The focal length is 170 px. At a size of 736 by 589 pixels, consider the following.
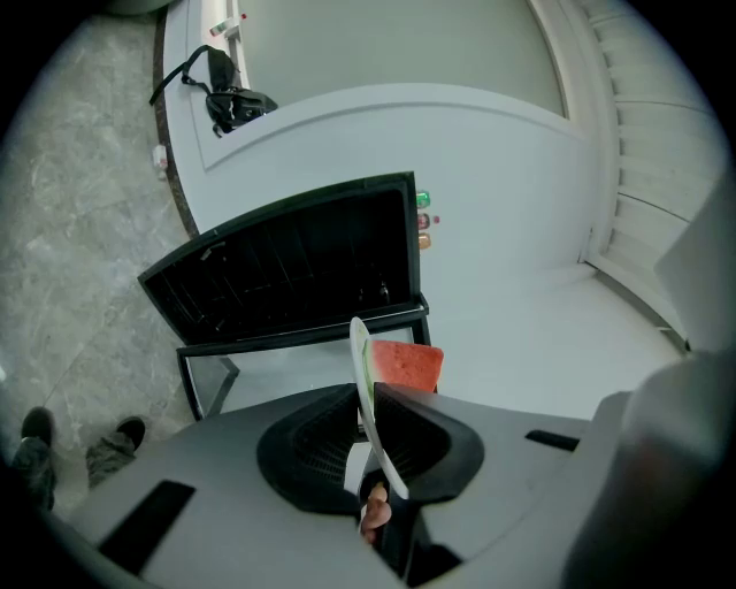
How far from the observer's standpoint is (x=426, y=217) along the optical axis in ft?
1.94

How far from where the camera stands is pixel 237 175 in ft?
1.64

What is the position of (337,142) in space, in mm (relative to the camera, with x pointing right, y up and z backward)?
(-114, 533, -486)

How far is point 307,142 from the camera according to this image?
0.48 metres

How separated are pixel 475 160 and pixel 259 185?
2.714ft

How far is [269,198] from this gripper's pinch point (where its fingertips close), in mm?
723

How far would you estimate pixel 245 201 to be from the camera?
21.66 inches

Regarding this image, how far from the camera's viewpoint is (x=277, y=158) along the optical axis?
1.620ft

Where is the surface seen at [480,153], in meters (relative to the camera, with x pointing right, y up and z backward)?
(0.421, 0.543, -0.491)

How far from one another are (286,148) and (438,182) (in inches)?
22.26

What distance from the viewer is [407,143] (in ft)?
1.61

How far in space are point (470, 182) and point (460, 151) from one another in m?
0.12

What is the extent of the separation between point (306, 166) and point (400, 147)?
33.9cm

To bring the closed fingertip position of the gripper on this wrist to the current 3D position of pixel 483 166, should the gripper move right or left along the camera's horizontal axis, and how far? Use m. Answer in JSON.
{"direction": "right", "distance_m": 0.431}

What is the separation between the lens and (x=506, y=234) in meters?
0.63

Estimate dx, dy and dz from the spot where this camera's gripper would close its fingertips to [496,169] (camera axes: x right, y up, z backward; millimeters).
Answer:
(495, 554, -404)

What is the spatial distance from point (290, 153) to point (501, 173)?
2.693 feet

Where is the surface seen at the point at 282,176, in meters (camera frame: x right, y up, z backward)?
(-0.321, 0.434, -0.525)

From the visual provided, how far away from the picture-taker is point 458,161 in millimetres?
510

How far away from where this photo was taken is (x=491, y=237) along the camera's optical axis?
63.6cm

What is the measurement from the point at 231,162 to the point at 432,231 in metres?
0.84
